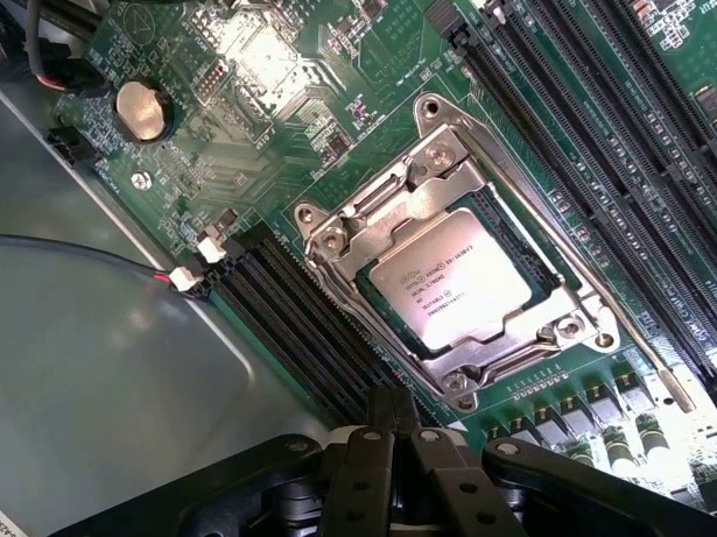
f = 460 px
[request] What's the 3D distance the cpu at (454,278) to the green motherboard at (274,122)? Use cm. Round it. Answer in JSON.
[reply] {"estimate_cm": 8}
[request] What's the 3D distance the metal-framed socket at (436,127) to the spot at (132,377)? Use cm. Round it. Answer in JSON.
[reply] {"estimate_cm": 13}
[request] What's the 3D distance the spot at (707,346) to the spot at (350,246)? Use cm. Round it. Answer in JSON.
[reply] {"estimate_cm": 12}
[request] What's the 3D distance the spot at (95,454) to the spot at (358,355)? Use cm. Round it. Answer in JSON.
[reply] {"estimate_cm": 9}
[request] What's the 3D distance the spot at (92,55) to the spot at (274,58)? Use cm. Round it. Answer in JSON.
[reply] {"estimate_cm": 7}
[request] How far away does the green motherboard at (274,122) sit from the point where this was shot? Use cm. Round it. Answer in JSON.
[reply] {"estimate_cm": 16}
